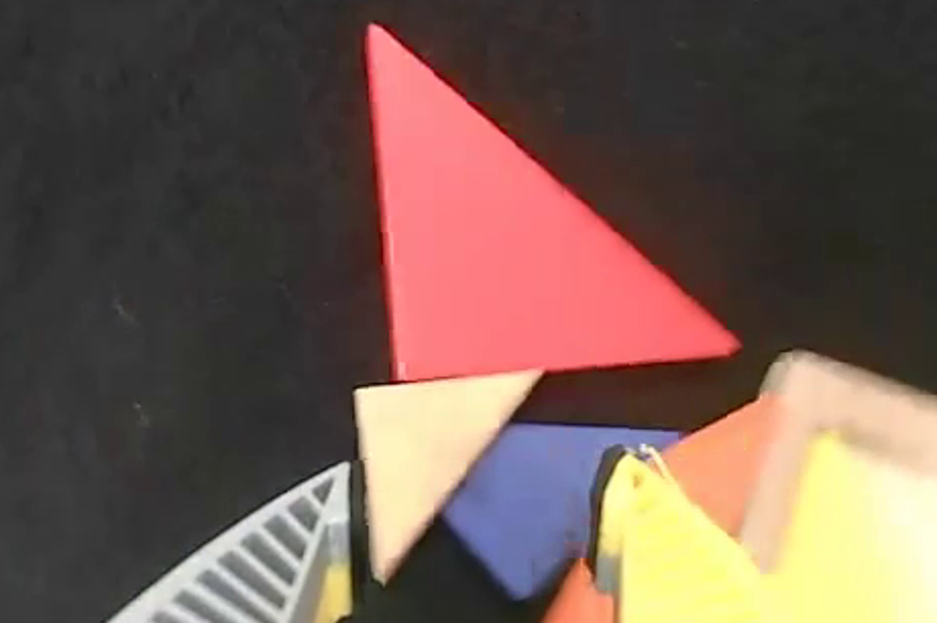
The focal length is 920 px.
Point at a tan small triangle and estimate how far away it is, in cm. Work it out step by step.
Position in the image: (422, 432)
Edges: (354, 396), (463, 478)
Size in pixels = sqrt((463 - 354)^2 + (478 - 396)^2) = 136 px
Actual size: about 2.5 cm
Depth = focal length * actual size / size in pixels = 920 * 2.5 / 136 = 16.9 cm
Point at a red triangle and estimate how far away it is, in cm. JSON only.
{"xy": [508, 275], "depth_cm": 17.4}
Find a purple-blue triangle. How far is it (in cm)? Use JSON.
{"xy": [522, 510], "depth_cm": 17.7}
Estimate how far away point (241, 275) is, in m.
0.177
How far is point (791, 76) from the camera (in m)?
0.191
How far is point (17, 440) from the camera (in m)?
0.172
